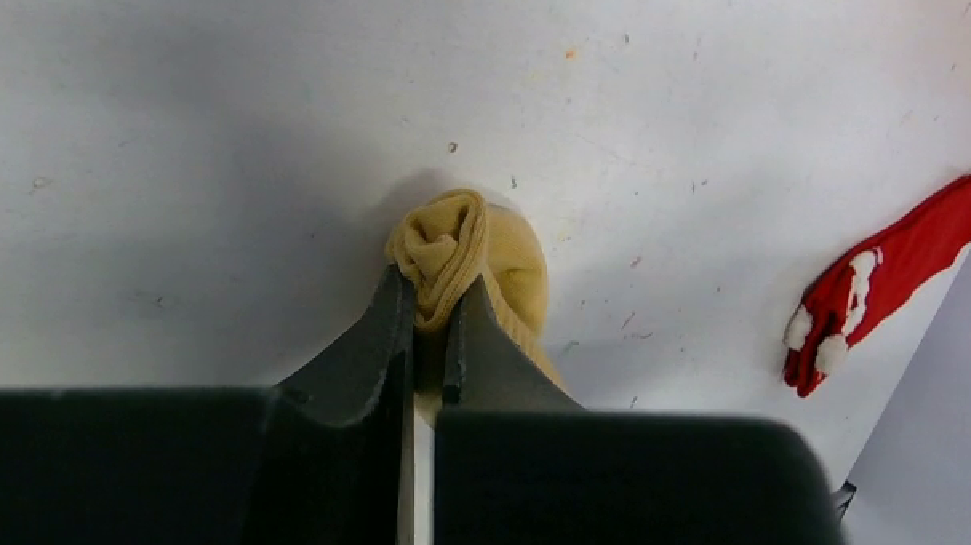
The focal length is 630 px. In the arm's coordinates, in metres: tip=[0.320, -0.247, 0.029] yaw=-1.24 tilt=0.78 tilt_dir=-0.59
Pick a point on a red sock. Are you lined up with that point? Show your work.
Red sock: pixel (880, 272)
Where the gripper would land if lowered vertically: (402, 253)
Error right in the image ≈ 0.324 m
Error up in the image ≈ -0.112 m
Image right, in the arm's axes = (cos(yaw), sin(yaw)) = (cos(-1.24), sin(-1.24)) = (0.325, -0.946)
Image up, in the arm's axes = (-sin(yaw), cos(yaw)) = (0.946, 0.325)
Move = error right × image right + error up × image up = 0.324 × (0.325, -0.946) + (-0.112) × (0.946, 0.325) = (-0.001, -0.343) m
New position = tip + move = (0.320, -0.247) + (-0.001, -0.343) = (0.319, -0.590) m
Distance to move = √((-0.001)² + (-0.343)²) = 0.343 m
Lined up (within 0.02 m)? 0.343 ≥ 0.02, so no
